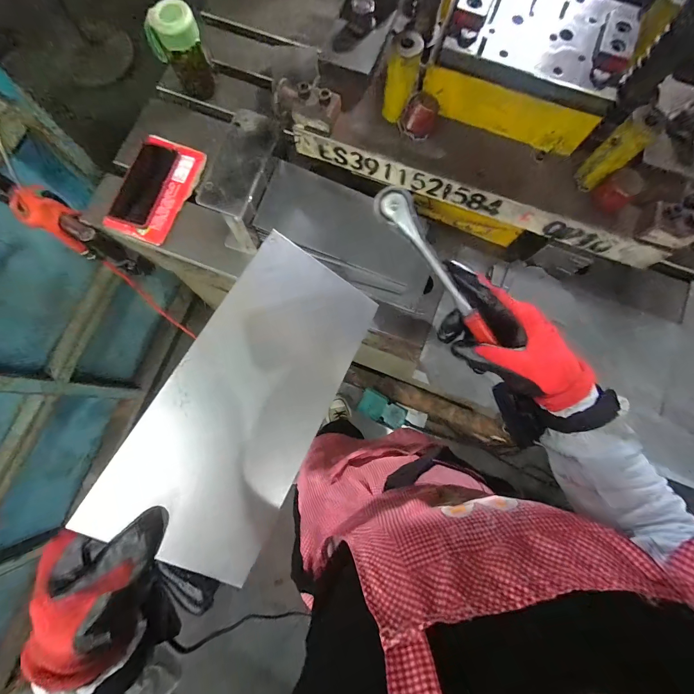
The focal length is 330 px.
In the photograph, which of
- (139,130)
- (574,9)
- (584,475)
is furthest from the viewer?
(139,130)

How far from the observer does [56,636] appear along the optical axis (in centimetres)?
19.3

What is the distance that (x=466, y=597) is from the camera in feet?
0.62

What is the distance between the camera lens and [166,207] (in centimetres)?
60.4

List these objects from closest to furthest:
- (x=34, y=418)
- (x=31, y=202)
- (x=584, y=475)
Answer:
(x=584, y=475) < (x=31, y=202) < (x=34, y=418)

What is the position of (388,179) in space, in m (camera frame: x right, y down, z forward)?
(0.066, -0.264, 0.516)

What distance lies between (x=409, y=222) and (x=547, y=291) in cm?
42.9

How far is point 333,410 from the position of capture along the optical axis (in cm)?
131.4

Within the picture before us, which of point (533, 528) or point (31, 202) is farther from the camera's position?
point (31, 202)

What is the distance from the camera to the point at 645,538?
289mm

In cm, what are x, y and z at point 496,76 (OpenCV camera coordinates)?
(20.0, -36.2, 43.8)

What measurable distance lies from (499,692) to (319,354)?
41.3 cm

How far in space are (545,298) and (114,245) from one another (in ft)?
2.78

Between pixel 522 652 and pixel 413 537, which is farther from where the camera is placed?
pixel 522 652

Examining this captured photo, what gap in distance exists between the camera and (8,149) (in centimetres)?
67.2

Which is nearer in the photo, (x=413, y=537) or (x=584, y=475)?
(x=413, y=537)

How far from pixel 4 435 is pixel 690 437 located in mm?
1568

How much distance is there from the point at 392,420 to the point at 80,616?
3.705 ft

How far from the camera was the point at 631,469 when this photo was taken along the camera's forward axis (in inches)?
12.24

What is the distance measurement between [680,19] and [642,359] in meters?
0.46

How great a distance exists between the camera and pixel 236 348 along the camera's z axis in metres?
0.26

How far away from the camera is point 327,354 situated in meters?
0.29

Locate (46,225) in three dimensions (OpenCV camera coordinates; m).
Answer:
(-0.533, -0.216, 0.581)
